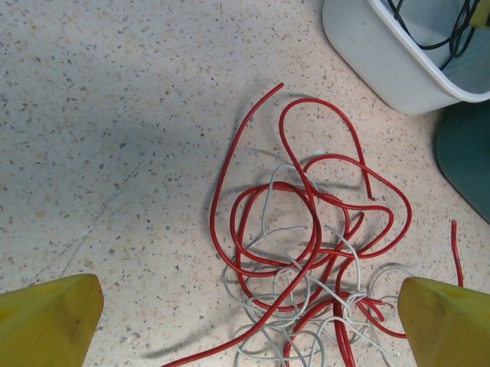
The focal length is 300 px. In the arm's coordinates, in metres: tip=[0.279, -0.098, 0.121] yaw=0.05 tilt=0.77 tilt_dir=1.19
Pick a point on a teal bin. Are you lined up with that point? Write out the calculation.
Teal bin: pixel (463, 134)
Spot straight below the gripper: (186, 268)
Gap right in the image ≈ 0.227 m
Gap up in the image ≈ 0.110 m
Image right, in the arm's axes = (cos(yaw), sin(yaw)) = (cos(0.05), sin(0.05)) = (0.999, 0.050)
Image up, in the arm's axes = (-sin(yaw), cos(yaw)) = (-0.050, 0.999)
Move = gap right * image right + gap up * image up = 0.227 * (0.999, 0.050) + 0.110 * (-0.050, 0.999) = (0.221, 0.121) m
Target = tip + move = (0.279, -0.098) + (0.221, 0.121) = (0.500, 0.023) m
Distance to move = sqrt(0.221^2 + 0.121^2) = 0.252 m
Lined up (within 0.02 m)? 0.252 >= 0.02, so no
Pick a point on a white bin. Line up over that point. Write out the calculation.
White bin: pixel (402, 73)
Spot straight below the gripper: (186, 268)
Gap right in the image ≈ 0.154 m
Gap up in the image ≈ 0.149 m
Image right, in the arm's axes = (cos(yaw), sin(yaw)) = (cos(0.05), sin(0.05)) = (0.999, 0.050)
Image up, in the arm's axes = (-sin(yaw), cos(yaw)) = (-0.050, 0.999)
Move = gap right * image right + gap up * image up = 0.154 * (0.999, 0.050) + 0.149 * (-0.050, 0.999) = (0.146, 0.157) m
Target = tip + move = (0.279, -0.098) + (0.146, 0.157) = (0.425, 0.059) m
Distance to move = sqrt(0.146^2 + 0.157^2) = 0.214 m
Lined up already (within 0.02 m)? 0.214 >= 0.02, so no
